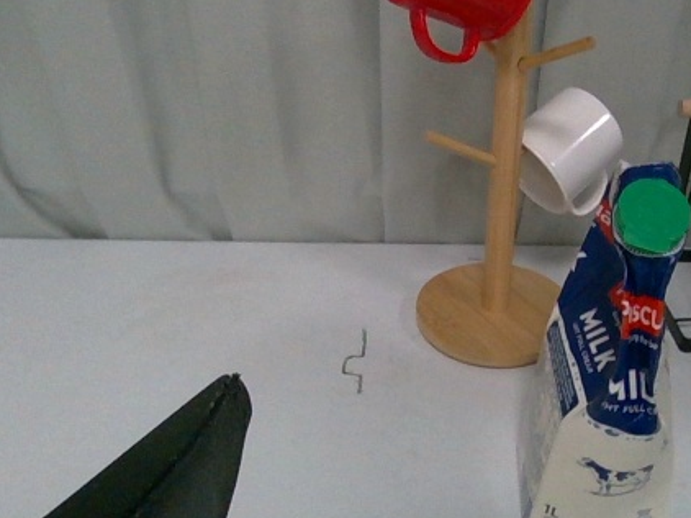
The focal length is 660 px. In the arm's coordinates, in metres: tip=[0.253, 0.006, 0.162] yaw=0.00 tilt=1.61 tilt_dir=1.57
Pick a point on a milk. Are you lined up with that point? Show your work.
Milk: at (605, 399)
Going straight down, the gripper lands: below the image
Gap right in the image: about 0.067 m
Gap up in the image: about 0.141 m
Image right, in the arm's axes = (cos(yaw), sin(yaw)) = (cos(0.00), sin(0.00)) = (1.000, 0.000)
Image up, in the arm's axes = (-sin(yaw), cos(yaw)) = (0.000, 1.000)
Move = gap right * image right + gap up * image up = 0.067 * (1.000, 0.000) + 0.141 * (0.000, 1.000) = (0.067, 0.141) m
Target = tip + move = (0.253, 0.006) + (0.067, 0.141) = (0.320, 0.147) m
Length of the move = sqrt(0.067^2 + 0.141^2) = 0.156 m
Lined up (within 0.02 m)? 0.156 >= 0.02, so no
